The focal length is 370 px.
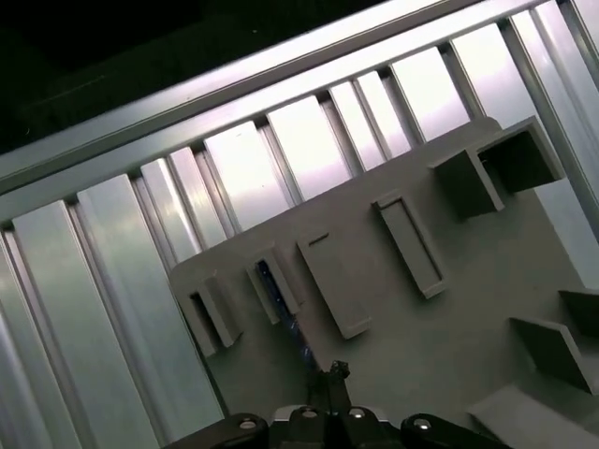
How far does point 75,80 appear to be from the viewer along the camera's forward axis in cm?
102.5

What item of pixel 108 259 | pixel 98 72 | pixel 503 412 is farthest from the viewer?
pixel 98 72

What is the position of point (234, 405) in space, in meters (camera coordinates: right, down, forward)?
(-0.035, 0.096, 0.202)

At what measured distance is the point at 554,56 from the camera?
222 millimetres

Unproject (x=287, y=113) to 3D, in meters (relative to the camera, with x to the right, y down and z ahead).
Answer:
(-0.006, -0.068, 0.217)

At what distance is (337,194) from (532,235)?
0.113m

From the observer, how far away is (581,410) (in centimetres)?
20.4

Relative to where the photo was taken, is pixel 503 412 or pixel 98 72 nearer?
pixel 503 412

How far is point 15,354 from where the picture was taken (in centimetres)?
20.7

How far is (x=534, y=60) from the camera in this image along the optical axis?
0.221 metres

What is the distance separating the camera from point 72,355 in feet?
0.678

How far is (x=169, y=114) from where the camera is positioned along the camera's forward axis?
0.707ft

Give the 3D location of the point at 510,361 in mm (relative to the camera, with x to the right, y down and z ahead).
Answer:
(118, 73, 204)

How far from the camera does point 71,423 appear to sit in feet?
0.673

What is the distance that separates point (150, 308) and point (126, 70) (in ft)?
3.397

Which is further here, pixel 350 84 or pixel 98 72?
pixel 98 72

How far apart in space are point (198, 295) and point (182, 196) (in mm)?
61

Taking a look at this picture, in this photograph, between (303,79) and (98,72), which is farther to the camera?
(98,72)

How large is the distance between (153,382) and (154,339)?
24 mm

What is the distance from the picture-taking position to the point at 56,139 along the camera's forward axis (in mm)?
212

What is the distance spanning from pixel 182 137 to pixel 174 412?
157 millimetres

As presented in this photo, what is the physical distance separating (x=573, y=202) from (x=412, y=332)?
0.123m

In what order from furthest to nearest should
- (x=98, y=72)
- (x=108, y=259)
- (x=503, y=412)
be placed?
(x=98, y=72)
(x=108, y=259)
(x=503, y=412)
